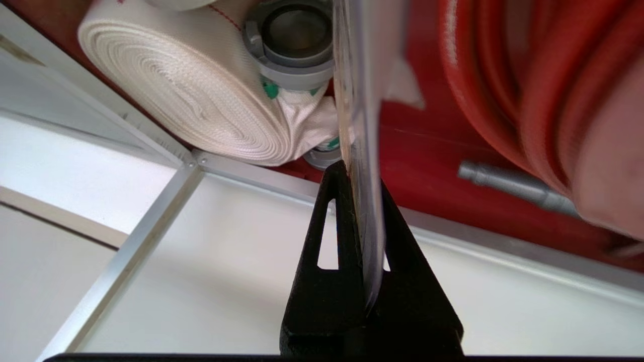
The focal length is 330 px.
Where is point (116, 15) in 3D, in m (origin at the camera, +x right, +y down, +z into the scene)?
(-0.172, -0.136, 0.272)

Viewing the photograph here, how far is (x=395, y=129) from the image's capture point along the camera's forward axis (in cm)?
55.6

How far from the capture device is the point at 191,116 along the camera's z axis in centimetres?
44.1

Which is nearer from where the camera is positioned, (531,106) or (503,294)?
(531,106)

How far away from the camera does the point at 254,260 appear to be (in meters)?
0.464

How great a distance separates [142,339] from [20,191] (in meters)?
0.457

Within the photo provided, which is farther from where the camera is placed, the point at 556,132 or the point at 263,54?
the point at 263,54

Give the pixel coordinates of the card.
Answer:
[357, 126]

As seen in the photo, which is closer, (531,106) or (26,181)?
(531,106)

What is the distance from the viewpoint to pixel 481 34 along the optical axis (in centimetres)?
21.1

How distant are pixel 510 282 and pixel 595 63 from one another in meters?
0.342

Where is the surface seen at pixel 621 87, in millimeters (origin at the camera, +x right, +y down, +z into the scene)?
(129, -40, 141)

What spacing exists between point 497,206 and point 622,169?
1.100ft

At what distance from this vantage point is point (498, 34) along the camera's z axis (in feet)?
0.705

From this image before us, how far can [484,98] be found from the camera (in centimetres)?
24.6

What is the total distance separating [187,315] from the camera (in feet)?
1.462

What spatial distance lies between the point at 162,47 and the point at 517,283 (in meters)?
0.480

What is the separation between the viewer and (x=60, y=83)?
323mm
